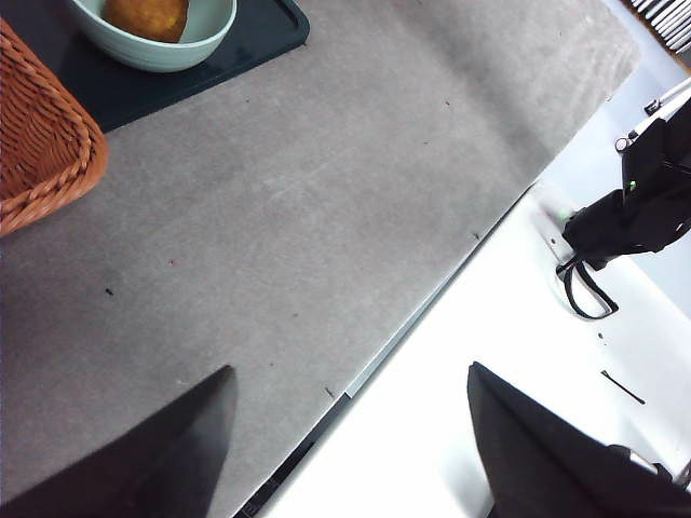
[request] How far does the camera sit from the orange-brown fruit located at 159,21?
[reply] 35.5 cm.
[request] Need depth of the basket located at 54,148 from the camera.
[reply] 28.5 cm.
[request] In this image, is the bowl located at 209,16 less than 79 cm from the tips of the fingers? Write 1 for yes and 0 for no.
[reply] 1
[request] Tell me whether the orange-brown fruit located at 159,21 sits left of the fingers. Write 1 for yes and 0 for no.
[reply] 1
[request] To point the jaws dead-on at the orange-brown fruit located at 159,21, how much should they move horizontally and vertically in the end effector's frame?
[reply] Left by 14.1 cm and up by 10.8 cm.
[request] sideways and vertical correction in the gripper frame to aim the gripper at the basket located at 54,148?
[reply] Left by 17.4 cm and up by 3.2 cm.
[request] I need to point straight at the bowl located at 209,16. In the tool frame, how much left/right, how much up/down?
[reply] Left by 11.4 cm and up by 11.5 cm.
